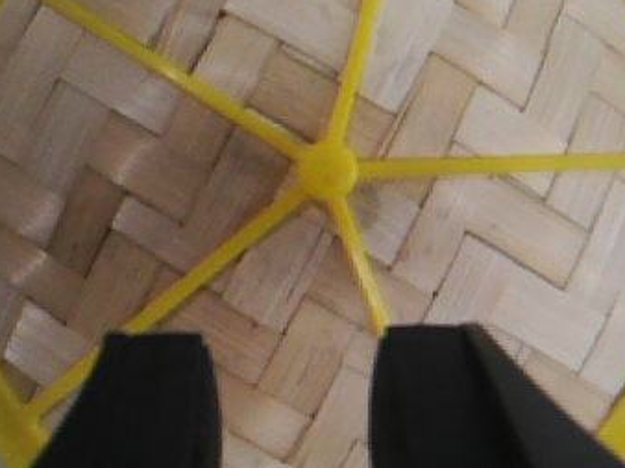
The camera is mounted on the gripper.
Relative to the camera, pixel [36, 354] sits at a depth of 9.1 inches.
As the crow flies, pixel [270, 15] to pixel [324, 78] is 0.8 inches.
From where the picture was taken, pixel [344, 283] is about 8.8 inches away.
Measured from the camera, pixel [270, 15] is 8.9 inches away.
